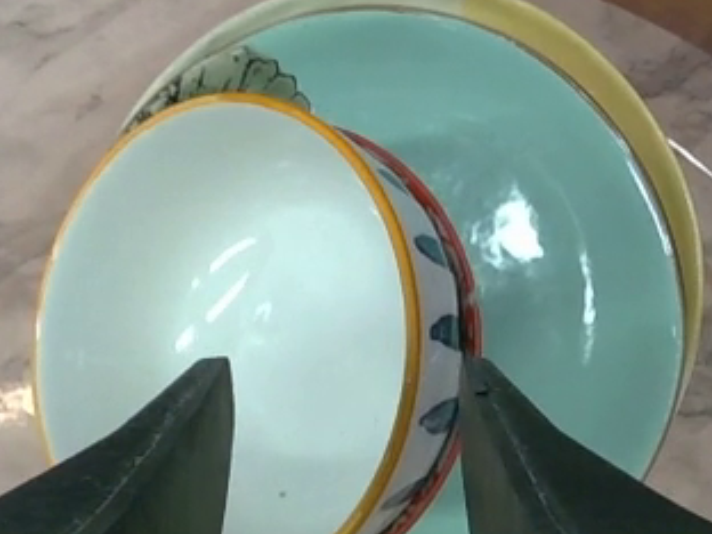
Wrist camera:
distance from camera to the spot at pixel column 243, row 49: 29 cm
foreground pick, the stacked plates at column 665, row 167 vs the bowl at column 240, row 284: the bowl
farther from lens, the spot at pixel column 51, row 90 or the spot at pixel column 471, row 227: the spot at pixel column 51, row 90
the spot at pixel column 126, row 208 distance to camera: 22 cm
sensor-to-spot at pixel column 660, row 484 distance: 34 cm
